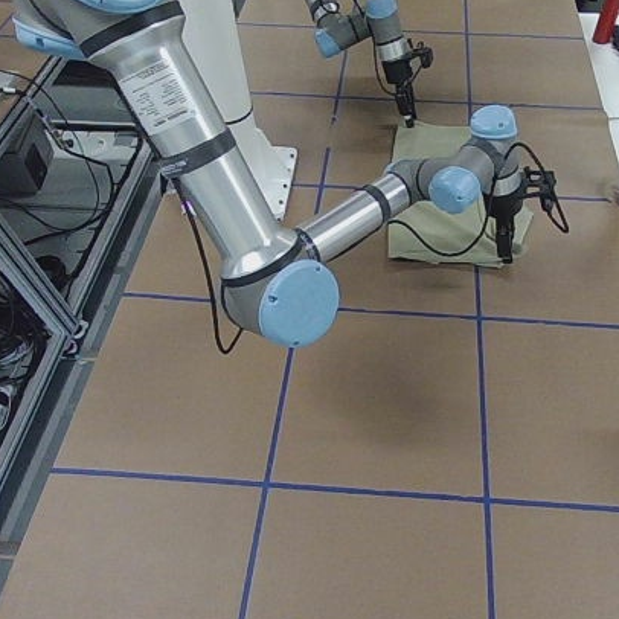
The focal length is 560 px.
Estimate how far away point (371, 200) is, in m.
0.965
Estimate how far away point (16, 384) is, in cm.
192.5
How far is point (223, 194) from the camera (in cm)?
66.4
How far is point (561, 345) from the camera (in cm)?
119.3
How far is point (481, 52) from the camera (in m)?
1.865
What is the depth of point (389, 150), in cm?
156.2
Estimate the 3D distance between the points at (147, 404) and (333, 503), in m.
0.423
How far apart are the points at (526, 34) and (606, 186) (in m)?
0.785
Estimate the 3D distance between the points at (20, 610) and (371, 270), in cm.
90.5
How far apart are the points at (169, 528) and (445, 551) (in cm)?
47.7
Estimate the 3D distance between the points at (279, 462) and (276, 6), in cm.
172.5
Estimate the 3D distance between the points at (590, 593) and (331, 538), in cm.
43.4
